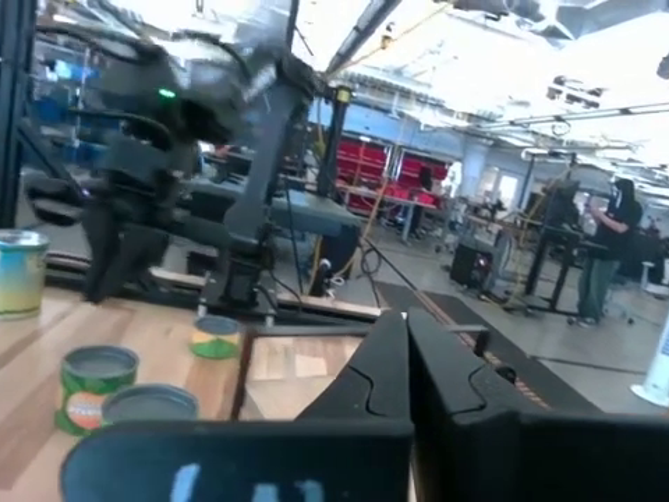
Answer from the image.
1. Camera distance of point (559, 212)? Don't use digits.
four hundred fifty-three centimetres
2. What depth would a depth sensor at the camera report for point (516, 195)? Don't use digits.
four hundred eighty-three centimetres
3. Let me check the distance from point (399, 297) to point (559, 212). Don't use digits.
two hundred nine centimetres
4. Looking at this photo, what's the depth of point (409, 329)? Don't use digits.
nine centimetres
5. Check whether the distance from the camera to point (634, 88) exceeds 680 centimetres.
no
